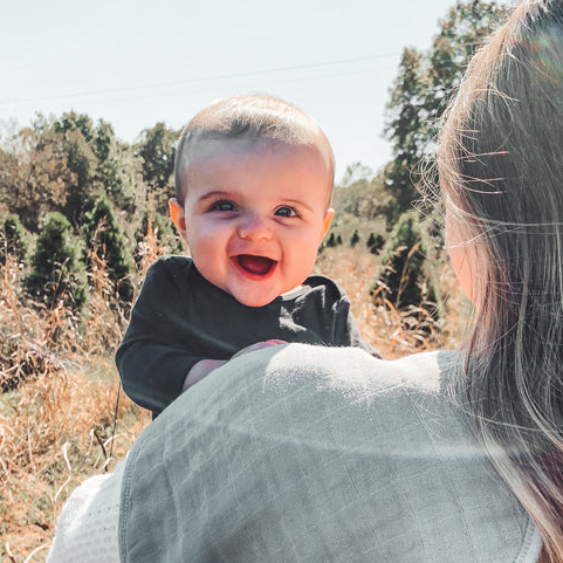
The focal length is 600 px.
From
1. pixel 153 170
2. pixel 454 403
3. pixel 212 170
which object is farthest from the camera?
pixel 153 170

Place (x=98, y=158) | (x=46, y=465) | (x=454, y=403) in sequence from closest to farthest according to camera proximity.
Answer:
(x=454, y=403) < (x=46, y=465) < (x=98, y=158)

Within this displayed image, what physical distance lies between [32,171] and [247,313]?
2858 cm

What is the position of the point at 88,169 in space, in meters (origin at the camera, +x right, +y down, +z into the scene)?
(-9.43, -5.48, 29.47)

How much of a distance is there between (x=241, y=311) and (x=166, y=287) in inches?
8.6

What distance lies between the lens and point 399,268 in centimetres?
752

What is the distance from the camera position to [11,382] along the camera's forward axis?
533 cm

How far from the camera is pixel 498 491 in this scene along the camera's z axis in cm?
65

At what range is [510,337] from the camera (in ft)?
2.41

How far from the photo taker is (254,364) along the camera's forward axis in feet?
2.52

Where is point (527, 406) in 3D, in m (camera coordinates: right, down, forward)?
(0.28, 0.14, 0.68)

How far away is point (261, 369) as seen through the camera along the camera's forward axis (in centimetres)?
76

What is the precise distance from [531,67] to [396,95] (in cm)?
3770

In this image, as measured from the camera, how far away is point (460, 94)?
2.74 ft

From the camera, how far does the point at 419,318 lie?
5.40 metres

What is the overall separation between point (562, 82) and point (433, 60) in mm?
36793

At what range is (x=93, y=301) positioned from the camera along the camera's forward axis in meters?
4.74

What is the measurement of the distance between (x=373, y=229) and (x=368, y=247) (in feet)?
41.8

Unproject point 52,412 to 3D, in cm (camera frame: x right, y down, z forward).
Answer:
(-159, 91, 414)

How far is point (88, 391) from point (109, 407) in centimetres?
20

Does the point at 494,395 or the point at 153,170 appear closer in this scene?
the point at 494,395

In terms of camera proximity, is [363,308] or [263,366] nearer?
[263,366]
